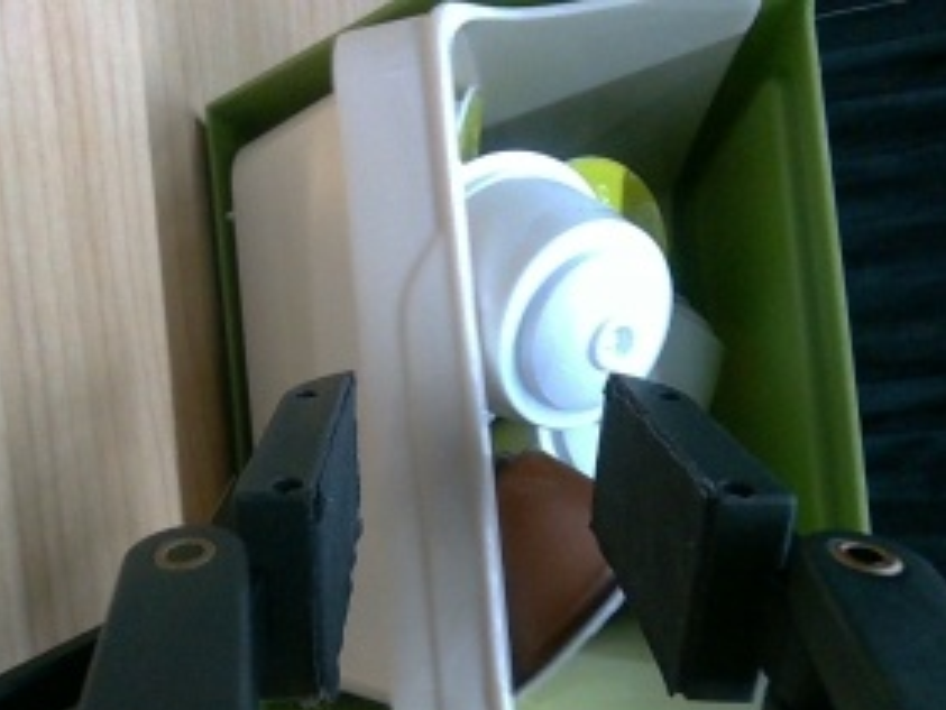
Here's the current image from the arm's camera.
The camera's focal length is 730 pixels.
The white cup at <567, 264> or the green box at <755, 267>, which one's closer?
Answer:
The nearer one is the white cup.
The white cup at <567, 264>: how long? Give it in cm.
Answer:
close to 4.5cm
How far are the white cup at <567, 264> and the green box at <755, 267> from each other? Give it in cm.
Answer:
Somewhere around 8.4cm.
